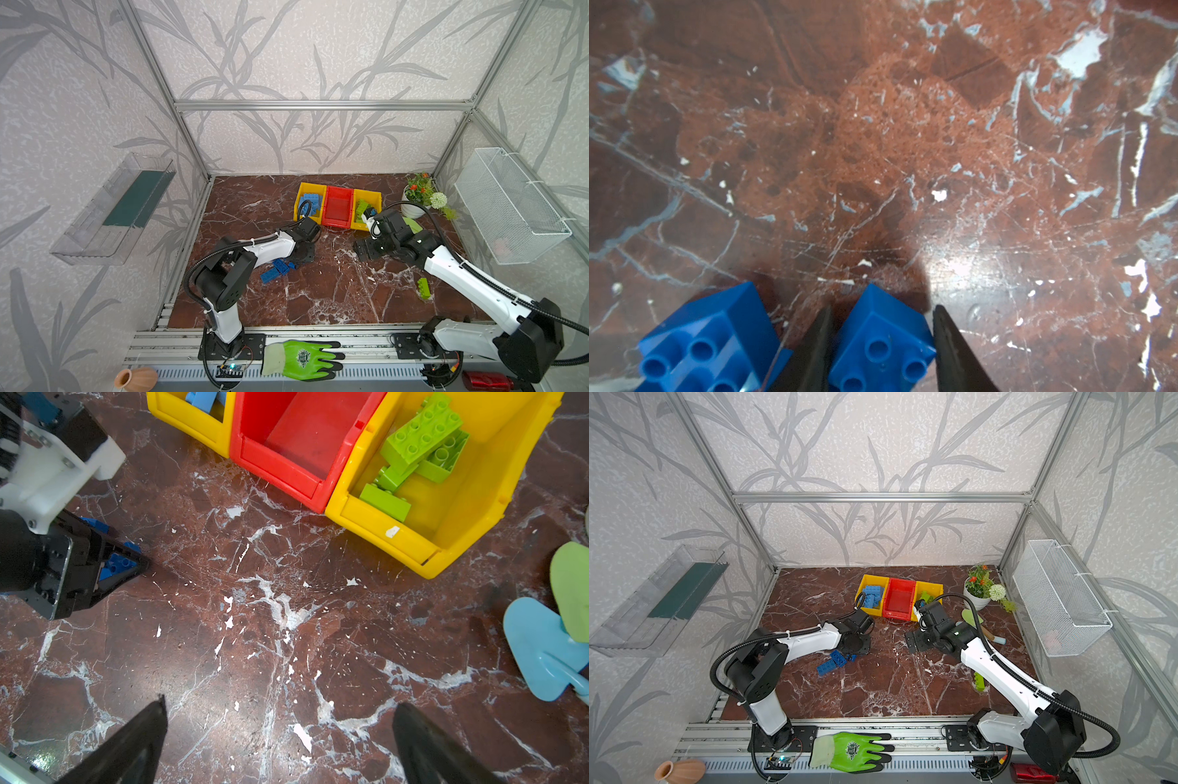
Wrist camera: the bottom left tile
[request] I need the offset from my fingertips to the yellow bin near (472, 517) along my own left/right, up/down and forward/back axes.
[reply] 16.5 cm to the right, 4.6 cm up and 13.1 cm forward to get there.
[request] Work out how much the end effector should move sideways and vertically to point at the empty red bin near (312, 428).
[reply] Adjust 4.7 cm to the right and 11.6 cm up.
[request] How big is the gap between the gripper tips and the blue toy shovel near (542, 644)?
[reply] About 28.1 cm straight-line.
[request] What is the forward (approach-axis) distance from the jaw tips to the empty red bin near (312, 428)?
[reply] Around 26.7 cm to go.
